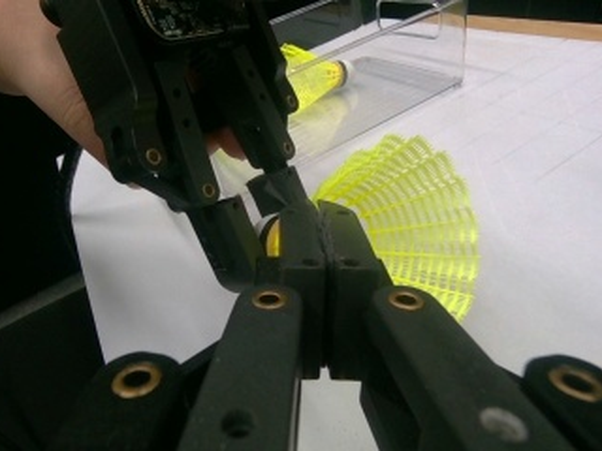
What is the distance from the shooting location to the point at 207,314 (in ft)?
0.74

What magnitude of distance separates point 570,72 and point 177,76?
1.169ft

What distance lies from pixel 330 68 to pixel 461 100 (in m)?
0.13

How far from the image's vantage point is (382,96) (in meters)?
0.34

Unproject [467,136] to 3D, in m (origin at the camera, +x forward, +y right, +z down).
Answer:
(0.311, 0.124, -0.067)

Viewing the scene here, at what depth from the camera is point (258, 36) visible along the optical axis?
16.4 cm

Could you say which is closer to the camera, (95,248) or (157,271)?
(157,271)

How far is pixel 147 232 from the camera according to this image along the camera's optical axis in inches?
11.76

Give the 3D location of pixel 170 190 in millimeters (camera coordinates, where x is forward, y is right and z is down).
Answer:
(136, -44, -12)

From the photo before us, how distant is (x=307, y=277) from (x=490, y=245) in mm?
174

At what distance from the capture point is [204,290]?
0.24m

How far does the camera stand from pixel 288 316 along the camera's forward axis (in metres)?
0.07

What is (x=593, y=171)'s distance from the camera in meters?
0.25

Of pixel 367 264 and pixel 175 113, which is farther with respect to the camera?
pixel 175 113

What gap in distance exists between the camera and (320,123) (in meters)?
0.32

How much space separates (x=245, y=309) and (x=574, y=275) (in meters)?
0.19

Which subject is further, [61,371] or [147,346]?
[61,371]

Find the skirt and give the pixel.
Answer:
[414,220]
